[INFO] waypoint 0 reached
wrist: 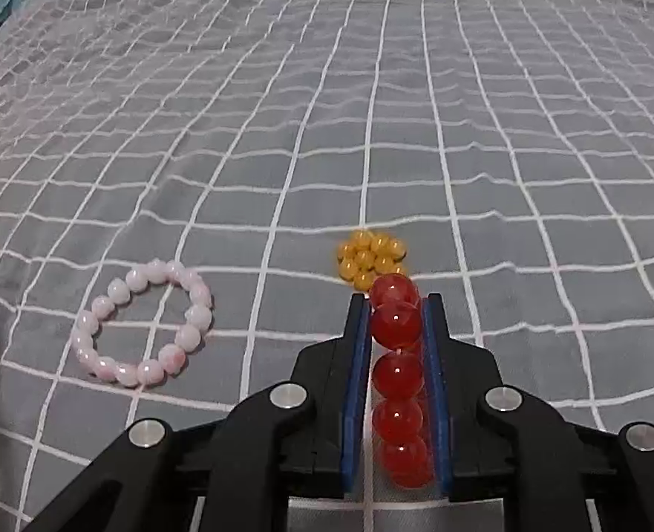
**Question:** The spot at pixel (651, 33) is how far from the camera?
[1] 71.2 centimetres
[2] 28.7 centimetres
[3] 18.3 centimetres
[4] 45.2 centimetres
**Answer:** [4]

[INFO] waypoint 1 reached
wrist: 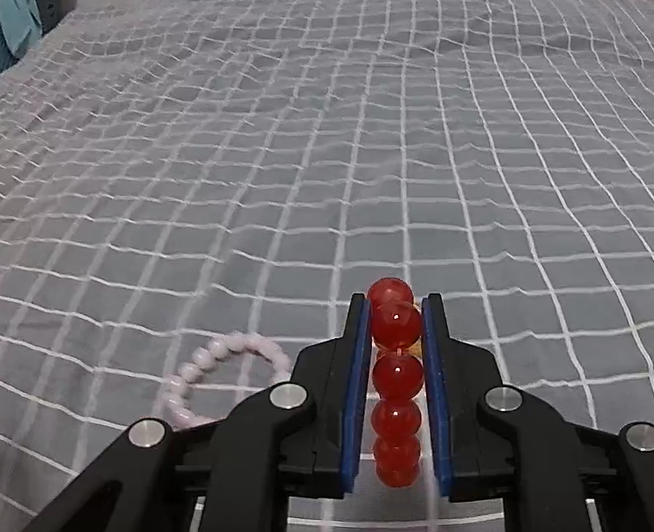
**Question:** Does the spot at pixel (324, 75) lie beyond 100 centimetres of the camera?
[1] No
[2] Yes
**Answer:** [1]

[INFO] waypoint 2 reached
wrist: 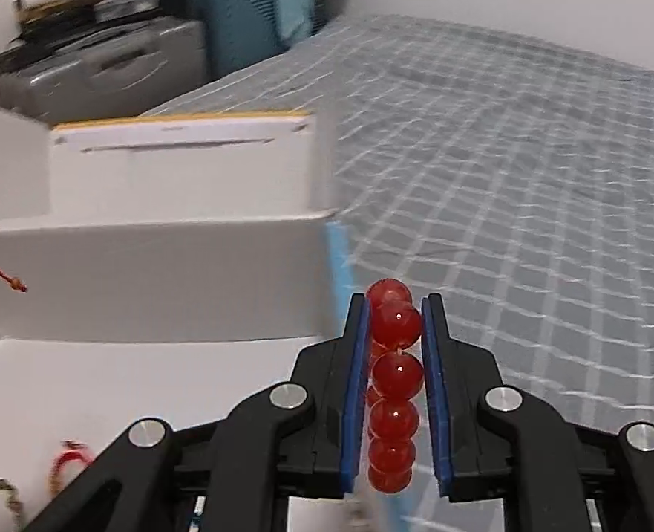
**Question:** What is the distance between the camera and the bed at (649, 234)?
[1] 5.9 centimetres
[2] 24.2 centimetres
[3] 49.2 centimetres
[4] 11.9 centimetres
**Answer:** [3]

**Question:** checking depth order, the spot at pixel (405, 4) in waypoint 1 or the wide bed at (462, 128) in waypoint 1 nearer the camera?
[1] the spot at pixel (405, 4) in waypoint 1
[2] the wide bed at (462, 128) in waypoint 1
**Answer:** [2]

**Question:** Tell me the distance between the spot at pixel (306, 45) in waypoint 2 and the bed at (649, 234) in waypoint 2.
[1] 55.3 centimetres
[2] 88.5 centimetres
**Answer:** [2]

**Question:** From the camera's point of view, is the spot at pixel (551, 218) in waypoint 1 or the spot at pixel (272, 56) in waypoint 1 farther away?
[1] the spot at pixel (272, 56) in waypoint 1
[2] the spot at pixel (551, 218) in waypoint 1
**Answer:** [1]

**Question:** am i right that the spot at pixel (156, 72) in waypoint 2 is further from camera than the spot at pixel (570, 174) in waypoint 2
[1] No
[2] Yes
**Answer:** [2]

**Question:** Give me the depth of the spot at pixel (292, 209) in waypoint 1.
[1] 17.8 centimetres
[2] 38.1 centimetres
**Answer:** [2]

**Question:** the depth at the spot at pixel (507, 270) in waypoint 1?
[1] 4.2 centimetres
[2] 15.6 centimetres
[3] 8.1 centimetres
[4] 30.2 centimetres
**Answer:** [4]

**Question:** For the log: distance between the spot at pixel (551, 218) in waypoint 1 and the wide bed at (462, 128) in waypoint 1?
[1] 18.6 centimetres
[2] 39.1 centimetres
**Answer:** [1]

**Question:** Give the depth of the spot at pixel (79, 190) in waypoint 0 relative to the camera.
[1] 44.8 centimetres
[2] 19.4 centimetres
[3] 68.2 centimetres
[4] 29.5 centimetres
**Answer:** [4]

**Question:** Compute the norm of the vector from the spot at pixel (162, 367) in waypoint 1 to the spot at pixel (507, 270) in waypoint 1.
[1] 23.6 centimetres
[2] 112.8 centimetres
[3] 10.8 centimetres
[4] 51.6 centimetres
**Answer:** [1]

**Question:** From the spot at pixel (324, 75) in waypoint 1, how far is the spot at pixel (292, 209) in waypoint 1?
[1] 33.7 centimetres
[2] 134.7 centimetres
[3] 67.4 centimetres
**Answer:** [1]

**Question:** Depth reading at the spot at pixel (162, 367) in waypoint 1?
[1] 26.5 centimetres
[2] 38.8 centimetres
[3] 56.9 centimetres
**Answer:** [1]

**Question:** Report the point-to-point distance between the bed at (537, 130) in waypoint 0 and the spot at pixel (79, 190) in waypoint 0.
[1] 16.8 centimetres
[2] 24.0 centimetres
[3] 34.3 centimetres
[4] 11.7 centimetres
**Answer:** [3]

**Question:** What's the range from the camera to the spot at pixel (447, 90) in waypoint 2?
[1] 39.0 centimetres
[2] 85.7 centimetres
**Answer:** [2]

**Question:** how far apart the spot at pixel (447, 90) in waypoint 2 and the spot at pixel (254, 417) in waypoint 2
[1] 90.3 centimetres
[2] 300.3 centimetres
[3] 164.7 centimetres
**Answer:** [1]

